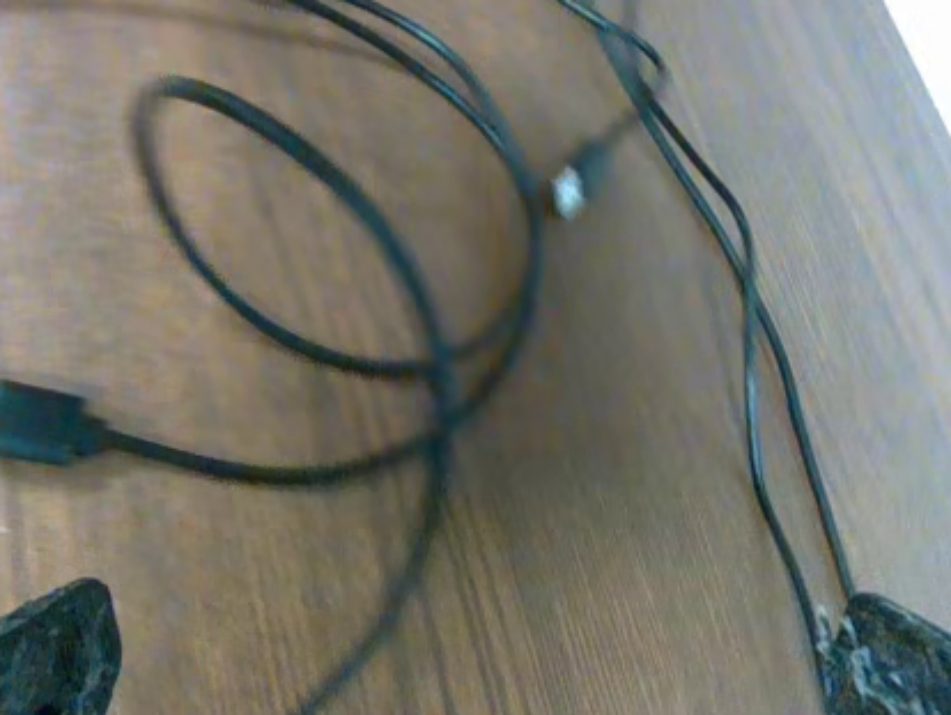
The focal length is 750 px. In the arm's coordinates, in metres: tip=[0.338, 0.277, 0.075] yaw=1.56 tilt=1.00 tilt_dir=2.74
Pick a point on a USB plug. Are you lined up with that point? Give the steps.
USB plug: at (21, 421)
Spot straight below the gripper: (286, 663)
Offset right in the image ≈ -0.059 m
Offset up in the image ≈ 0.041 m
Image right, in the arm's axes = (cos(yaw), sin(yaw)) = (cos(1.56), sin(1.56)) = (0.011, 1.000)
Image up, in the arm's axes = (-sin(yaw), cos(yaw)) = (-1.000, 0.011)
Move = offset right × image right + offset up × image up = -0.059 × (0.011, 1.000) + 0.041 × (-1.000, 0.011) = (-0.042, -0.059) m
New position = tip + move = (0.338, 0.277) + (-0.042, -0.059) = (0.296, 0.218) m
Length of the move = √((-0.042)² + (-0.059)²) = 0.072 m
Lined up (within 0.02 m)? 0.072 ≥ 0.02, so no
